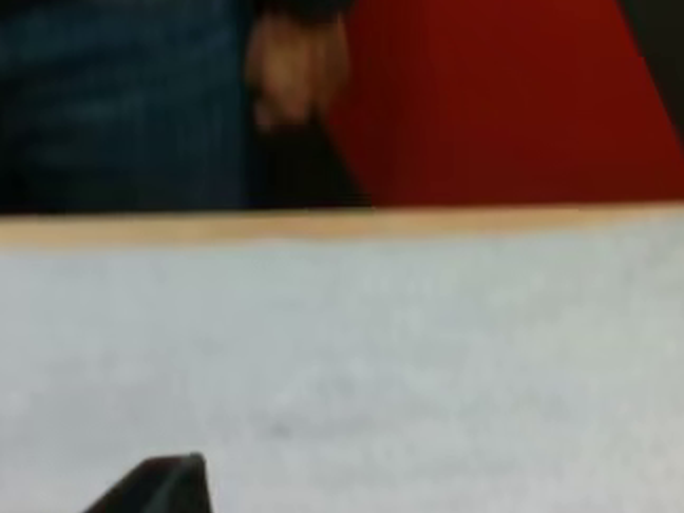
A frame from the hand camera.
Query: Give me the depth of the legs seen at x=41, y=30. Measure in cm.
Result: 88.8 cm
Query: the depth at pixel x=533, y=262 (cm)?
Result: 77.6 cm
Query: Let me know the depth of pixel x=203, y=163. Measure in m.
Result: 0.970 m
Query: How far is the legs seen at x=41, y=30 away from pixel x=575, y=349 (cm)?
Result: 43.0 cm
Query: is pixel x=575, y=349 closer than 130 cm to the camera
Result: Yes
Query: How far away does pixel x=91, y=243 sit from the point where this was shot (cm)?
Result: 86.0 cm
